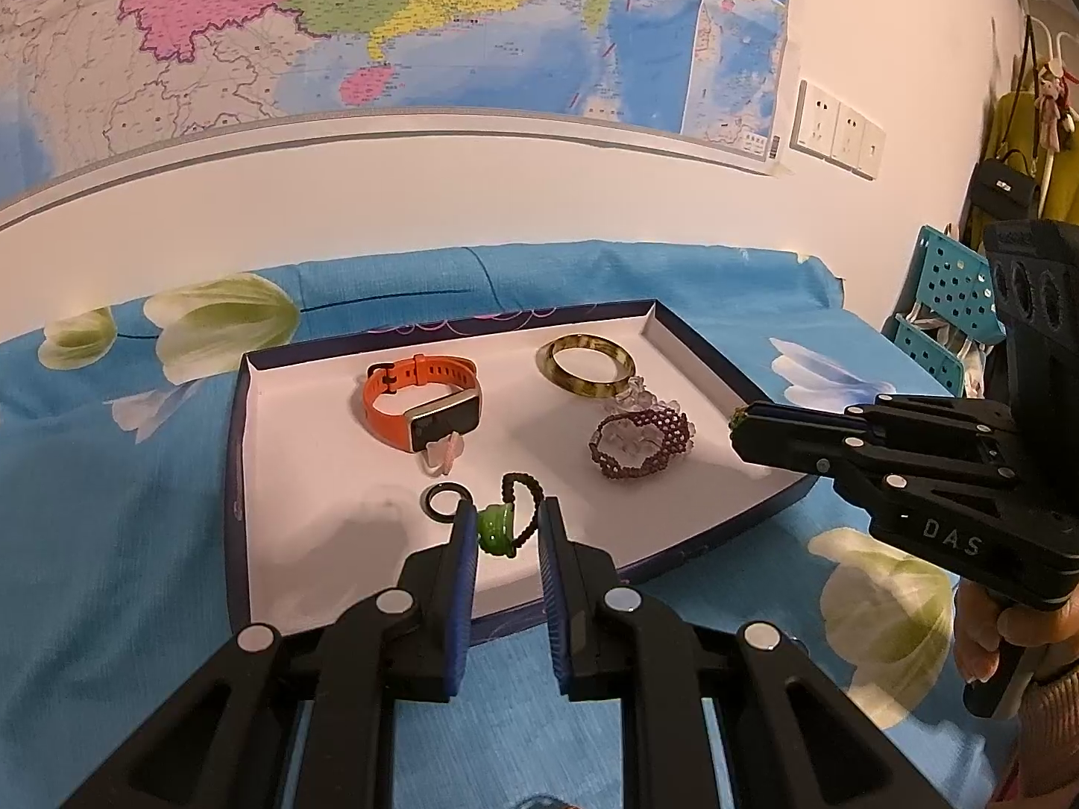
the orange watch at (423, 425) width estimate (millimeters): 61
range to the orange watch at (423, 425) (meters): 0.22
